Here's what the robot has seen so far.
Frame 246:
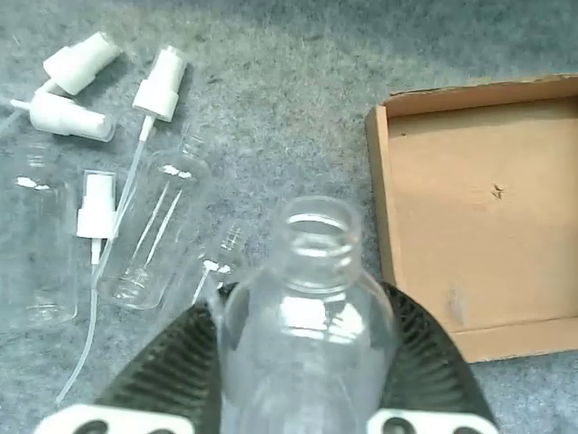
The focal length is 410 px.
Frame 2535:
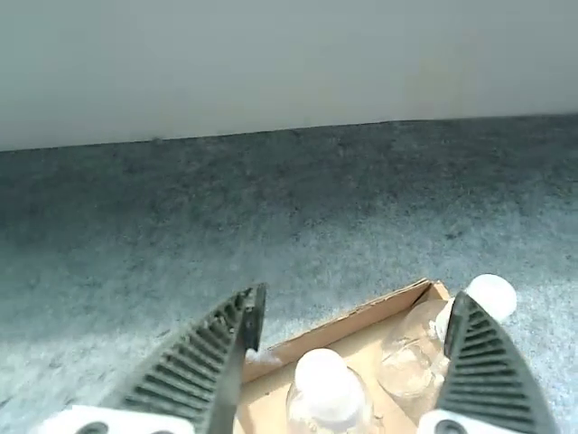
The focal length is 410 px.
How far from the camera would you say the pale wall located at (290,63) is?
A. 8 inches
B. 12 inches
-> B
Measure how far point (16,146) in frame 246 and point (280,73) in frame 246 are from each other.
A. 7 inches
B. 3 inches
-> A
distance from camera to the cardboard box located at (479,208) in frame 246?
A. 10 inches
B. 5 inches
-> A
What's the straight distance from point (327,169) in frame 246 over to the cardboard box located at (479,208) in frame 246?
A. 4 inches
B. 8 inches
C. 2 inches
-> A
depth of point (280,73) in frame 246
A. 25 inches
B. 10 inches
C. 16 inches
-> B
